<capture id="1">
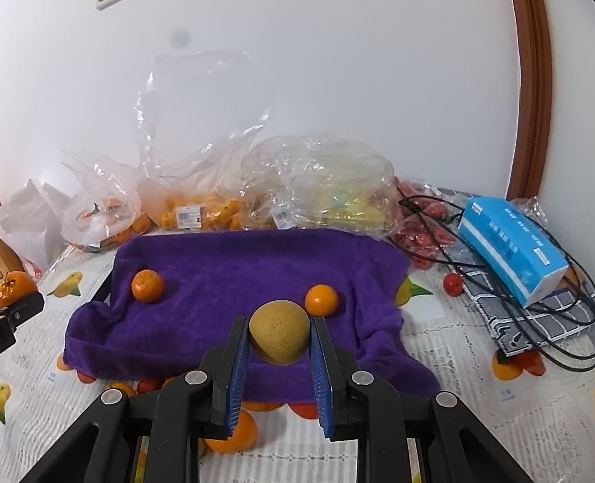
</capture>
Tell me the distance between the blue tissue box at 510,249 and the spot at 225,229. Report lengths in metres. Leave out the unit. 0.404
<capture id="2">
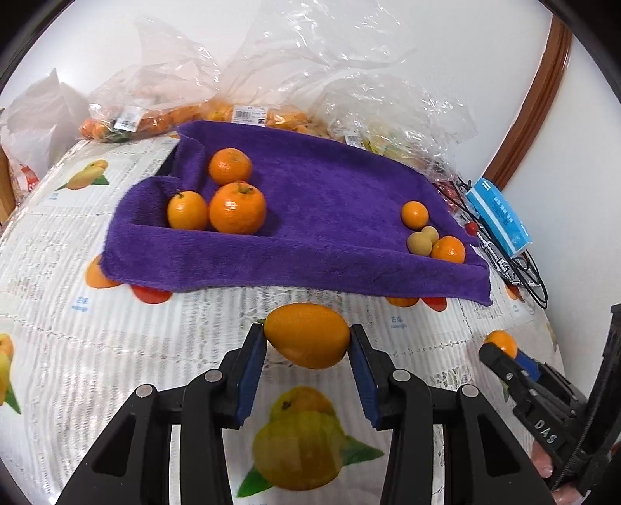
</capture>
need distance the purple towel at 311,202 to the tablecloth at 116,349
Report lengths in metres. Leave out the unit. 0.215
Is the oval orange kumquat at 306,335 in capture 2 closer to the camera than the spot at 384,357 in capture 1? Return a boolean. True
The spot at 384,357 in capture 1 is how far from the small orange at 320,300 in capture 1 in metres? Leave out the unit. 0.091
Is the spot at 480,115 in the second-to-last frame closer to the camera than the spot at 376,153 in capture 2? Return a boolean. False
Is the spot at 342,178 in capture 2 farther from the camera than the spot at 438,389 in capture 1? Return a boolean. True
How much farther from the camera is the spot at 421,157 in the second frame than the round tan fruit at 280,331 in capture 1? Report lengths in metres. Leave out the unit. 0.206
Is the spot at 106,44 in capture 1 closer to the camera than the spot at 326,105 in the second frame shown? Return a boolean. False
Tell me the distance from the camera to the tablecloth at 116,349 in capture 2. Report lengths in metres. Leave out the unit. 0.106
